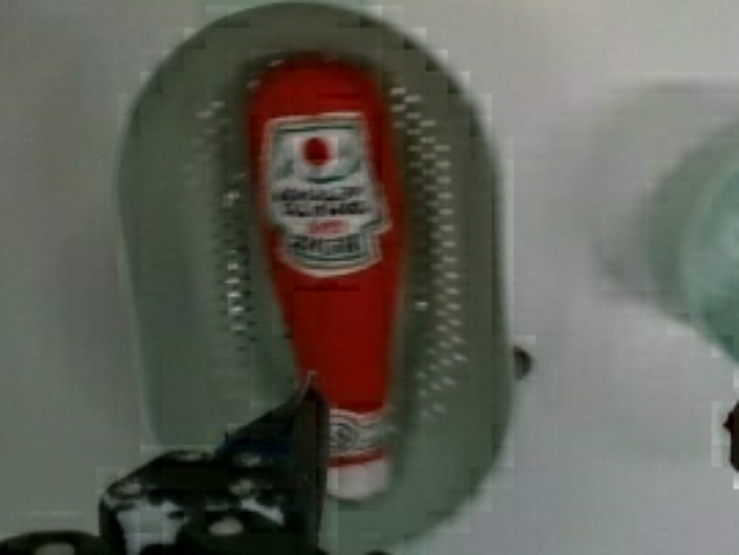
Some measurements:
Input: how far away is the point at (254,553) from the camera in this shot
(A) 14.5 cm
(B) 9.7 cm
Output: B
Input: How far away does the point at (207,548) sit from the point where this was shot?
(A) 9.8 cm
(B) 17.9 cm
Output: A
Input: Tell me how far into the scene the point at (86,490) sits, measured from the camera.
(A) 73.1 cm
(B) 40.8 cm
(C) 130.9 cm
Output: B
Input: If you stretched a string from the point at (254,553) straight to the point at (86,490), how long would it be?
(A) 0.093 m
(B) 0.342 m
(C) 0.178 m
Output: B
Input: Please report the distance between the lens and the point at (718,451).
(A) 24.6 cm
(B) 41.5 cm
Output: B
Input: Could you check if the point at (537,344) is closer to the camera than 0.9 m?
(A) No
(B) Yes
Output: B
